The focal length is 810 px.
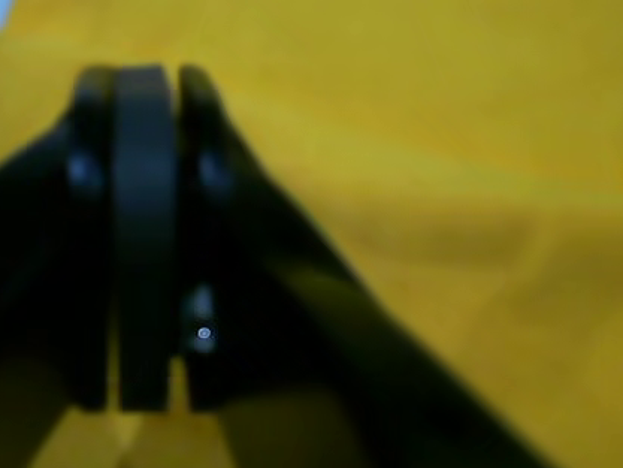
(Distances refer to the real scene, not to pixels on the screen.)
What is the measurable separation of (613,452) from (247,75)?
10.3cm

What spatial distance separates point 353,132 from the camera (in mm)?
180

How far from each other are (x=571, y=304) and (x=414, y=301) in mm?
29

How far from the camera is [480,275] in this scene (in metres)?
0.17

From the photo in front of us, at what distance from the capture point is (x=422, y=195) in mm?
177

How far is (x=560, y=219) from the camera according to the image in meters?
0.18

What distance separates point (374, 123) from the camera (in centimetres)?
18.1

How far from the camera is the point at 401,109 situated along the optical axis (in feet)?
0.59

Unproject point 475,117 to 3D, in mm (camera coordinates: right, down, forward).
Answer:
(33, -25, 181)

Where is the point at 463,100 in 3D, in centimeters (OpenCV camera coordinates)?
(3.1, -2.9, 18.2)

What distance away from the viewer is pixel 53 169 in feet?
0.30

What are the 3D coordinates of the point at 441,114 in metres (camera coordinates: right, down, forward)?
(0.027, -0.026, 0.181)

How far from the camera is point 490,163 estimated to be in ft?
0.59

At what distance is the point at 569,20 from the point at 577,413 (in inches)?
3.21

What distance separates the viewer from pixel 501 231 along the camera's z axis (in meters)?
0.18

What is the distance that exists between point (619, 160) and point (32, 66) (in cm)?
12.9
